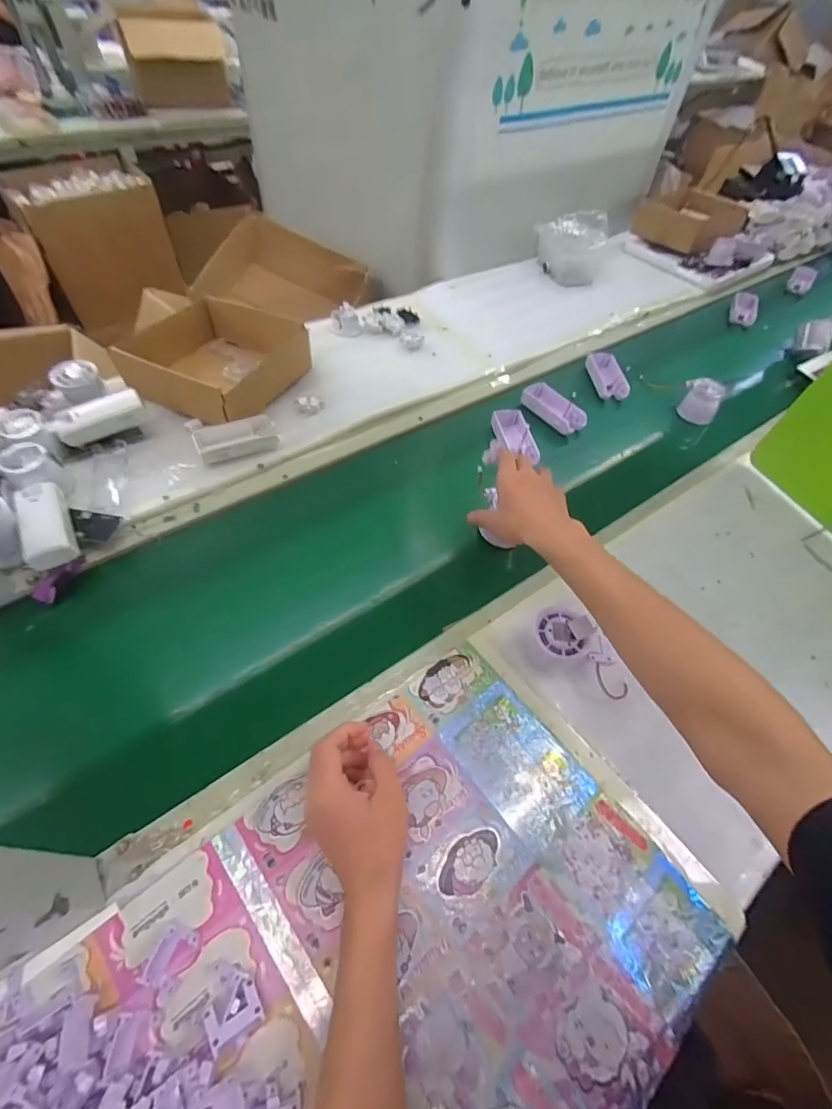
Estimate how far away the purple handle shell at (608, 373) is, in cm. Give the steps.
Edges: (595, 352), (620, 401)
Actual size: about 9.9 cm
Apparent size = sqrt((620 - 595)^2 + (401 - 352)^2) = 55 px
Focal length: about 470 px
Distance from the camera = focal length * actual size / apparent size = 470 * 9.9 / 55 = 84.6 cm
